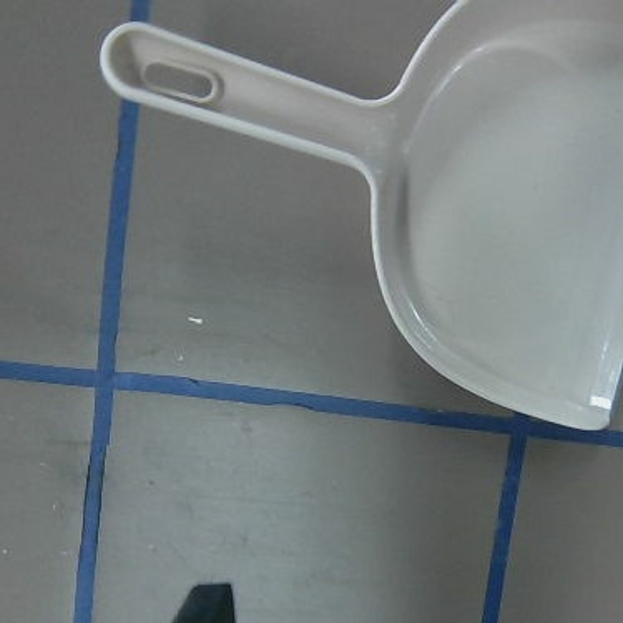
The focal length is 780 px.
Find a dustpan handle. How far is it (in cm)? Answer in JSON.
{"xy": [156, 67], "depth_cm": 36.9}
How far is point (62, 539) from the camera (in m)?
0.449
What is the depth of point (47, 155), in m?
0.422
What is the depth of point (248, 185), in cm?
42.9
